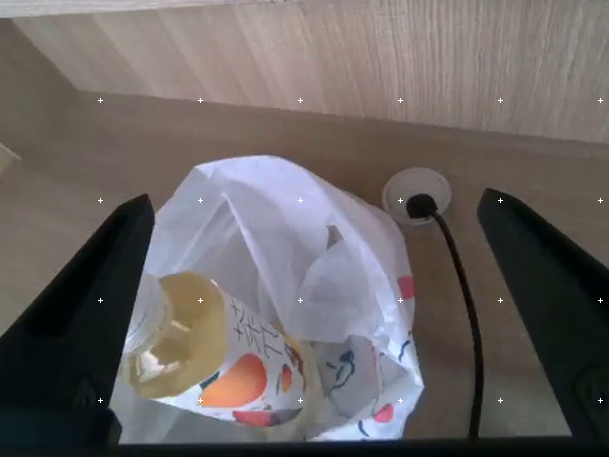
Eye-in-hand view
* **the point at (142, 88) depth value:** 52.3 centimeters
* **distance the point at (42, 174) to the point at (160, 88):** 21.4 centimeters
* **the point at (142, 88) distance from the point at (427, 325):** 44.7 centimeters
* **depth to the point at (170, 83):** 48.5 centimeters
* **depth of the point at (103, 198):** 48.5 centimeters
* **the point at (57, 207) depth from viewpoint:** 50.1 centimeters
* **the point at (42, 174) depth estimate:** 55.0 centimeters
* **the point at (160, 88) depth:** 50.4 centimeters
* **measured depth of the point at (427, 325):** 30.8 centimeters
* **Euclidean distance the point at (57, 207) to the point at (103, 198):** 7.1 centimeters
